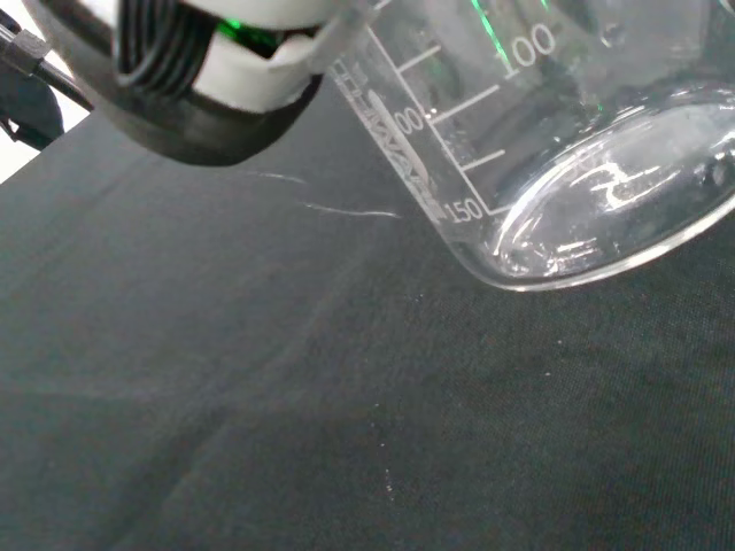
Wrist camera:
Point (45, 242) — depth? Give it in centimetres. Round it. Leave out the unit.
43

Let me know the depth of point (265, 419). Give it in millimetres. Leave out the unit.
198

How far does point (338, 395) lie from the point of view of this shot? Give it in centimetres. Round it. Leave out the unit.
19

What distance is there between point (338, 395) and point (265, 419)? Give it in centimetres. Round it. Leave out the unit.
2

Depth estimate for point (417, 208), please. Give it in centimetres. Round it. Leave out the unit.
25

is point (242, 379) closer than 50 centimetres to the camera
Yes

